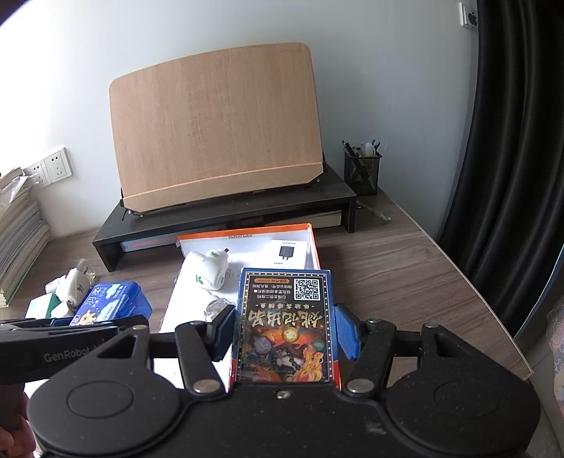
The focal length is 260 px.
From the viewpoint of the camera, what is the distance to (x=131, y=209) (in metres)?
0.43

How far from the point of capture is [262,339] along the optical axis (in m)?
0.12

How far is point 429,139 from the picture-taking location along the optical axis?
0.61 meters

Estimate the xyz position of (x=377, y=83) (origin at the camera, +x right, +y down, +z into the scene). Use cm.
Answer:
(22.3, -38.8, 50.9)

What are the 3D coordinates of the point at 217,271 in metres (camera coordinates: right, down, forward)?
(-0.093, 0.034, 0.361)

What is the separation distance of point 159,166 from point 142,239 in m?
0.15

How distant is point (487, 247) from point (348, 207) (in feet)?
1.56

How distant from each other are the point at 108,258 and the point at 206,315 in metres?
0.27

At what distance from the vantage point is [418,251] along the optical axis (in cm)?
41.5

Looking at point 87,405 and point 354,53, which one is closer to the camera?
point 87,405

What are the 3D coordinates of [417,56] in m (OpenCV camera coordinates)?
(0.337, -0.479, 0.467)

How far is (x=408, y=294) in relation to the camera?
34.5 centimetres

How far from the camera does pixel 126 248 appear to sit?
478 mm

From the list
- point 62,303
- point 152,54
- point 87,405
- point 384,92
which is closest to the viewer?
point 87,405

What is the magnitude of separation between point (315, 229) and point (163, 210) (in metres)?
0.29

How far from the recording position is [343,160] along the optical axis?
2.020 feet

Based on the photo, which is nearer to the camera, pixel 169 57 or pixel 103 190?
pixel 169 57

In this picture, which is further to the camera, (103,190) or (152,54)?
(103,190)

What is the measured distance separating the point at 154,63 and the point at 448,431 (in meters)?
0.65

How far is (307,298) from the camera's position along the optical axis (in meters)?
0.14

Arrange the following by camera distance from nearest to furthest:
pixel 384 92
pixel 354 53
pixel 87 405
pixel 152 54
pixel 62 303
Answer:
pixel 87 405, pixel 62 303, pixel 152 54, pixel 354 53, pixel 384 92

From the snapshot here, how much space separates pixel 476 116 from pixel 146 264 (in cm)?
86.3

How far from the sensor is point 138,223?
16.63 inches
